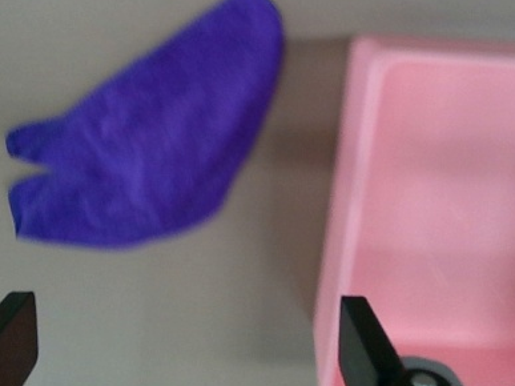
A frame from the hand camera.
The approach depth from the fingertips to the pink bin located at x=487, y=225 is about 28.9 centimeters.
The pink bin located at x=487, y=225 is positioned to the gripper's right.
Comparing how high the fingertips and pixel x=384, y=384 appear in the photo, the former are higher.
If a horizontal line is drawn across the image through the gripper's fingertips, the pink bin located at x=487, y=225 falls above it.
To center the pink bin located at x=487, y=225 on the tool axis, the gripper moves 24.9 centimeters right and 7.1 centimeters down.
